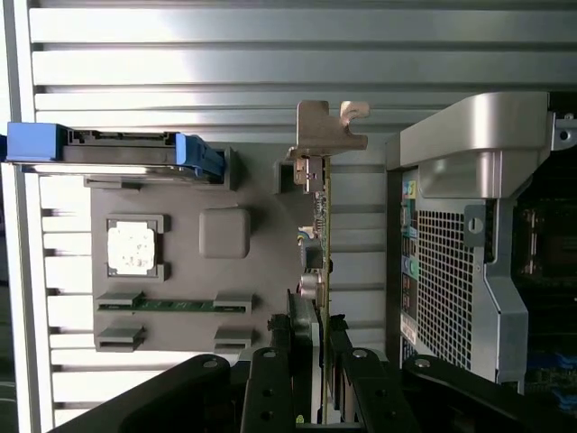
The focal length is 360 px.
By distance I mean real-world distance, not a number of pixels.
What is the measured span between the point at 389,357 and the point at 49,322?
0.348 metres

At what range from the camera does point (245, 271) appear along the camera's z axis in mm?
353

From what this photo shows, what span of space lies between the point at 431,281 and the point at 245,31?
11.32 inches

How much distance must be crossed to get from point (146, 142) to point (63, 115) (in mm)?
219

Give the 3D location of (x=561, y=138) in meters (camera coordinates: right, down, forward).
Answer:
(0.148, -0.045, 0.190)

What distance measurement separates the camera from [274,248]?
1.158 ft

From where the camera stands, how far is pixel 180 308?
1.087 ft

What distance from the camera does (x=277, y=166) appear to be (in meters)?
0.309

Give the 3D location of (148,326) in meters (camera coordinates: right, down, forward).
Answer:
(-0.139, 0.105, 0.352)

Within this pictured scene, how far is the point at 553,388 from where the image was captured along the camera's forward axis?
0.352 meters

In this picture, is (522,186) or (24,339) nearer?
(522,186)

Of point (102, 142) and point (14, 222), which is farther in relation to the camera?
point (14, 222)

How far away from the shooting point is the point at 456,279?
0.240m

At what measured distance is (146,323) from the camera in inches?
13.86

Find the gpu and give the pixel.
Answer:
(317, 234)

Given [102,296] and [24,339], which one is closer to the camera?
[102,296]

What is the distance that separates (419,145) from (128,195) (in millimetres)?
268

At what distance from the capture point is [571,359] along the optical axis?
34.7cm
